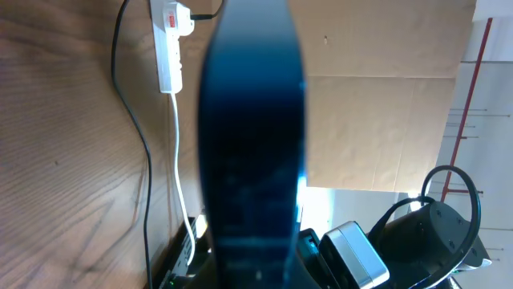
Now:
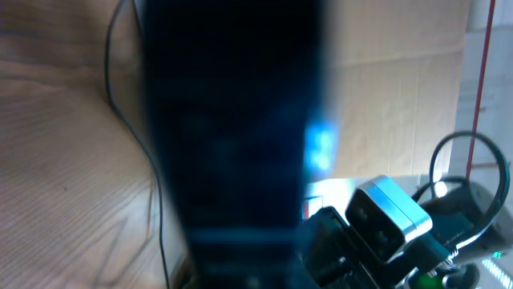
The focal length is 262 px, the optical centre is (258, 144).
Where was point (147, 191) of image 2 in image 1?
[136, 176]
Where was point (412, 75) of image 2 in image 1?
[406, 95]
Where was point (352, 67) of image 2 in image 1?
[350, 79]
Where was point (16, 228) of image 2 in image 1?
[2, 196]
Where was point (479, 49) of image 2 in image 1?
[468, 80]
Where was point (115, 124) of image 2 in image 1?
[113, 104]
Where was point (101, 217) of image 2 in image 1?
[88, 196]
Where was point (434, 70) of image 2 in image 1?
[428, 93]
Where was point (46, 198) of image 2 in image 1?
[37, 170]
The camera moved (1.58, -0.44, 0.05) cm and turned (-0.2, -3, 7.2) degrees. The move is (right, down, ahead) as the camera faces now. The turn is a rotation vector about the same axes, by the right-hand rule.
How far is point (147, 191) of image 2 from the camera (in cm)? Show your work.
In image 1: (136, 176)
Lens distortion: small
With the camera's turn undone = (136, 176) rotated by (0.2, 3, -7.2) degrees = (157, 188)
Shift in x = 157 - 147 = 10 px
Pixels from centre = 157 - 258 = -101 px
Depth = (focal length · move right - pixels from centre · move ahead) / shift = (262 · 1.58 - (-101) · 0.05) / 10 = (413.96 - (-5.05)) / 10 = 419.01 / 10 = 41.9 cm
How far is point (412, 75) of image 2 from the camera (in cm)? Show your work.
In image 1: (406, 95)
Lens distortion: small
With the camera's turn undone = (406, 95) rotated by (0.2, 3, -7.2) degrees = (417, 73)
Shift in x = 417 - 412 = 5 px, too small to triangulate
Depth by eye ≈ 83.1 cm
